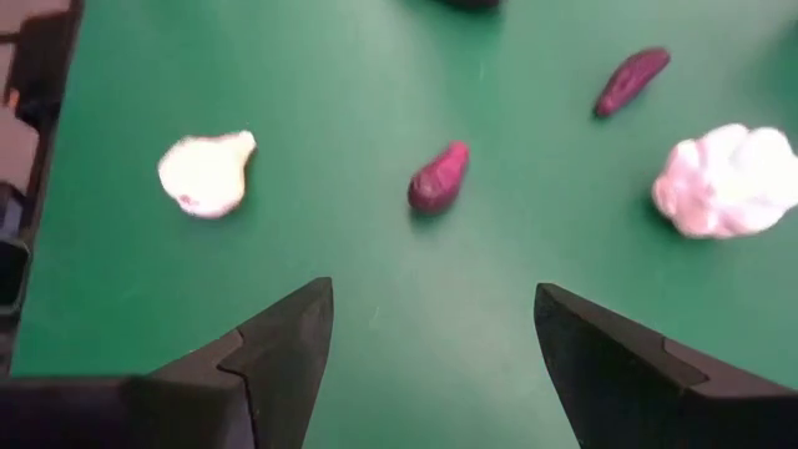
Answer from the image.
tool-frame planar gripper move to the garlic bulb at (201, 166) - left by 4.8 inches / up by 0.3 inches
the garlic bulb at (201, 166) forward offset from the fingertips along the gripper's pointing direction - 4.9 inches
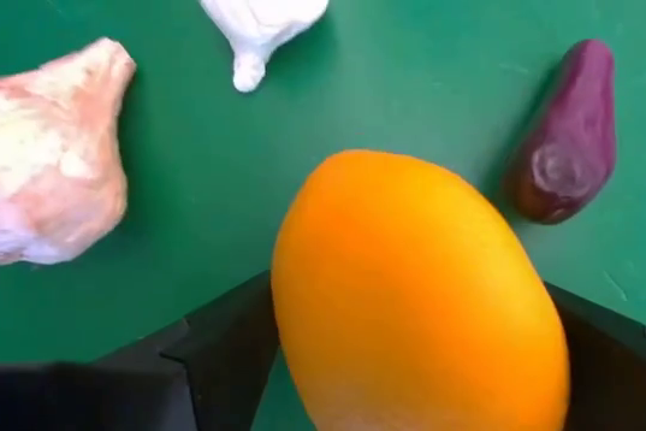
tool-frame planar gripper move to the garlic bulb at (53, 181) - left by 3.2 inches / up by 1.3 inches
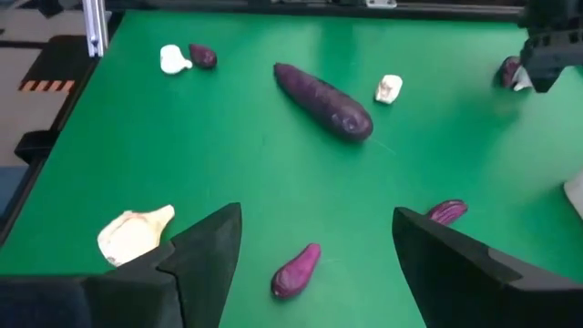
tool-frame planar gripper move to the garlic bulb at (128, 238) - left by 5.5 inches / down by 3.1 inches
